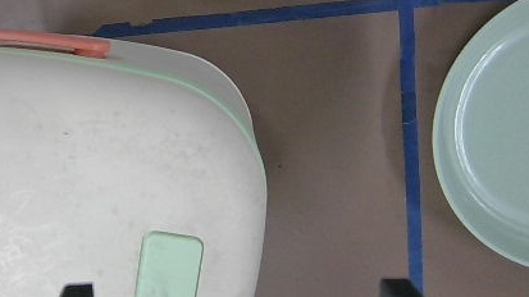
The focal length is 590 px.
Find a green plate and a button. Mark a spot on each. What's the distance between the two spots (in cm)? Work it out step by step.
Green plate: at (516, 109), depth ≈ 39.8 cm
Button: at (169, 256), depth ≈ 24.9 cm
Difference in the image plane ≈ 23.4 cm
Depth difference = 39.8 - 24.9 = 14.9 cm
Total distance = sqrt(difference in the image plane^2 + depth difference^2) = sqrt(23.4^2 + 14.9^2) = 27.7 cm
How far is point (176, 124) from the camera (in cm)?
24.5
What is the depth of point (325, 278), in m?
0.439
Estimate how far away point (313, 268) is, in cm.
43.9
